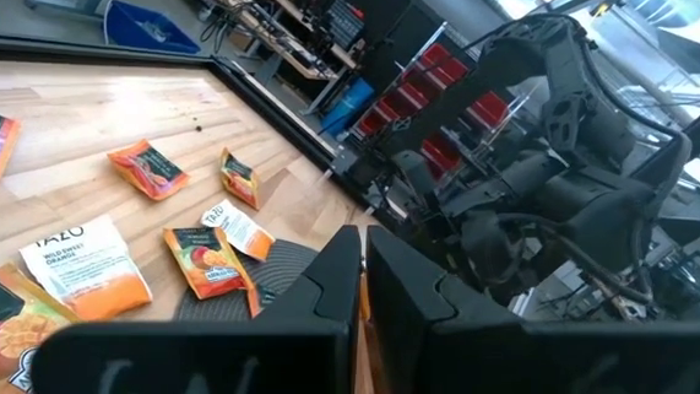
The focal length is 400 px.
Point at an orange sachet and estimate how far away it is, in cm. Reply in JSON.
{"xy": [148, 171], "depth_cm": 40.2}
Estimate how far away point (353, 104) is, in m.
4.810
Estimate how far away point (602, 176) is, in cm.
31.8
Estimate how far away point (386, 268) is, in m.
0.082
